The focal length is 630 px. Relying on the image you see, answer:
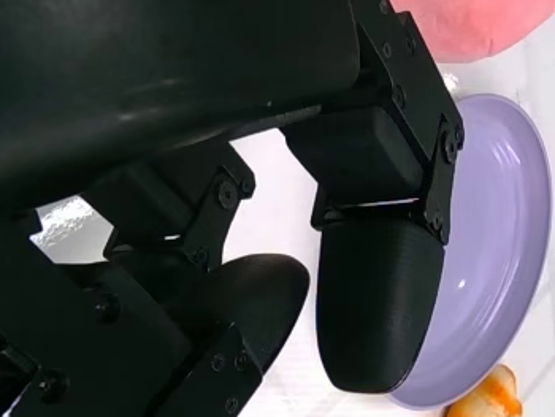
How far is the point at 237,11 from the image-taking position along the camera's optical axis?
0.250ft

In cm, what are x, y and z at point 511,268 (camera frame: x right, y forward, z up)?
(17.5, 45.0, -4.5)

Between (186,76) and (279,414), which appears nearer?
(186,76)

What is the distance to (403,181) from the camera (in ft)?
0.410

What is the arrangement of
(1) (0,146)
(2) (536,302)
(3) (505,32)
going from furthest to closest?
(2) (536,302) > (3) (505,32) > (1) (0,146)

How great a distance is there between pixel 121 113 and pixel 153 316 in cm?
3.8

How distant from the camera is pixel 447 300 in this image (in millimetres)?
422

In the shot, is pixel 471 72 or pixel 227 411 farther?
pixel 471 72

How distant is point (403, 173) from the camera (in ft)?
0.407

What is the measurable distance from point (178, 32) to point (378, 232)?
0.069 meters

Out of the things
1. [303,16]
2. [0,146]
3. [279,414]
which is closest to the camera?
[0,146]

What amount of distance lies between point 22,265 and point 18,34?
3.0 cm

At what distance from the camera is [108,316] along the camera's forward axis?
0.295ft

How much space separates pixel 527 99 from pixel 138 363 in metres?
0.412

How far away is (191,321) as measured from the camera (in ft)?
0.352

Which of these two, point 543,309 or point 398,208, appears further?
point 543,309

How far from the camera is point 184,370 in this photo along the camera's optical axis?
0.097 m

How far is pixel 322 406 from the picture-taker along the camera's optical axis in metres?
0.365

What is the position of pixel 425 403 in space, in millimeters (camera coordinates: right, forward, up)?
(95, 390, -126)

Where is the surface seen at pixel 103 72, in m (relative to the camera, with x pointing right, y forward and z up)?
(-0.017, 0.065, 0.013)

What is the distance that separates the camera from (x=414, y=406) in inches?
14.92
